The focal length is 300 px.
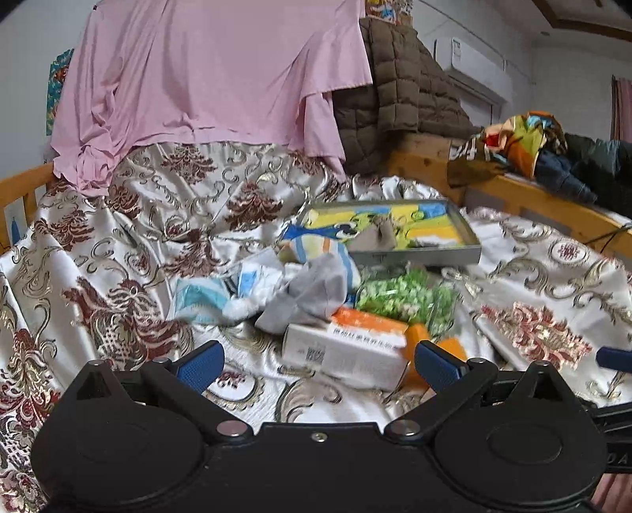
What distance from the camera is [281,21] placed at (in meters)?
0.91

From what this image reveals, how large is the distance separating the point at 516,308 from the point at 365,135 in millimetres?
746

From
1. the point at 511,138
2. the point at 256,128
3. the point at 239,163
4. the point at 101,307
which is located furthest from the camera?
the point at 256,128

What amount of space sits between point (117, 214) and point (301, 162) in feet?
1.79

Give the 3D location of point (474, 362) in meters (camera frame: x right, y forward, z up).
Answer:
(0.056, 0.094, -0.033)

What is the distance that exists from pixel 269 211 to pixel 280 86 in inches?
27.61

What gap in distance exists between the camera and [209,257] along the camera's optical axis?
0.46 metres

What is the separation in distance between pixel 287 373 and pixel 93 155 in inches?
36.42

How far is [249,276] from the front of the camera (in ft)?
1.26

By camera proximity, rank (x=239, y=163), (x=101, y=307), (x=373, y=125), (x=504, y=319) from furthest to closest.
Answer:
(x=373, y=125)
(x=239, y=163)
(x=504, y=319)
(x=101, y=307)

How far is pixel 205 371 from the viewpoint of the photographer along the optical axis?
0.11 meters

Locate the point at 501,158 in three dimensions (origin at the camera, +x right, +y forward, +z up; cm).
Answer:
(45.3, 60.0, 28.5)

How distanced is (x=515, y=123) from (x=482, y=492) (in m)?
0.83

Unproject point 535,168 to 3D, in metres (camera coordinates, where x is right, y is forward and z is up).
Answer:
(0.503, 0.527, 0.244)

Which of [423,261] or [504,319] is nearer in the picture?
[504,319]

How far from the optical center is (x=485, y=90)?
1511 mm

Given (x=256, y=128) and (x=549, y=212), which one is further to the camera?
(x=256, y=128)

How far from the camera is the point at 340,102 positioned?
0.91m

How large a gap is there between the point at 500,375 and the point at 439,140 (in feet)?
2.90

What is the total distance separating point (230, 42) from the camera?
34.10 inches

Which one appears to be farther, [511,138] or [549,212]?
[511,138]

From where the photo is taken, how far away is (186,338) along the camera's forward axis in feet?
0.98

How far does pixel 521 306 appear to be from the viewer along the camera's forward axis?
400 mm
